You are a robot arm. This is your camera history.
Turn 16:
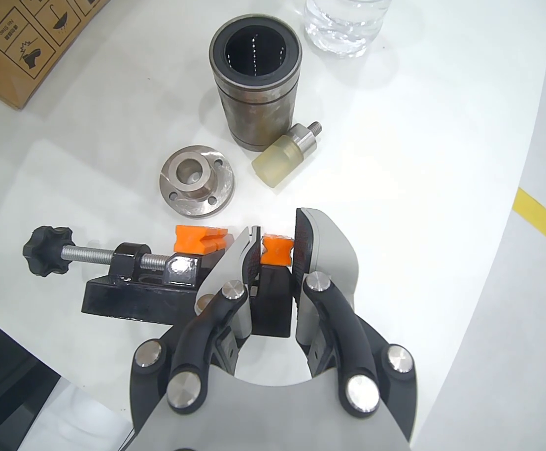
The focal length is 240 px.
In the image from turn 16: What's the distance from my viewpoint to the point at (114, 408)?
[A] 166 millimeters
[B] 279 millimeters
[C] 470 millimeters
[A]
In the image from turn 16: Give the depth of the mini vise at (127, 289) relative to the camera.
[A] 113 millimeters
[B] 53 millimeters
[A]
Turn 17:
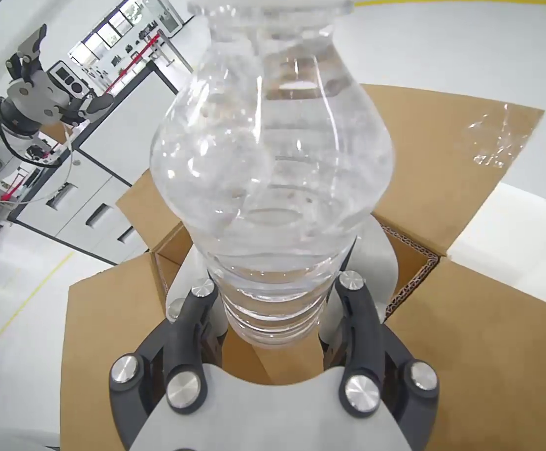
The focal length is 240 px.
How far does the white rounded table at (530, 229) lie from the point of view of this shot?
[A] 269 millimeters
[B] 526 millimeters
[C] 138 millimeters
[A]
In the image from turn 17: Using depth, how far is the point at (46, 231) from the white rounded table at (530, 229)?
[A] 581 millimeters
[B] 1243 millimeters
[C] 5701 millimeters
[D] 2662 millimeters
[B]
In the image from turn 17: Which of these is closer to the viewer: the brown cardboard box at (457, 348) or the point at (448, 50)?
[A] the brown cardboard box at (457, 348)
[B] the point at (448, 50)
[A]
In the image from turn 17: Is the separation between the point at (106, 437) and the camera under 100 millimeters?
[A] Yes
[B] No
[B]
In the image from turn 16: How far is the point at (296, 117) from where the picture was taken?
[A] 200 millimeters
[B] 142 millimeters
[A]
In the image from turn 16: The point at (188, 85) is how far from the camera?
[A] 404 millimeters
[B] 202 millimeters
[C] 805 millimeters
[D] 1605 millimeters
[B]
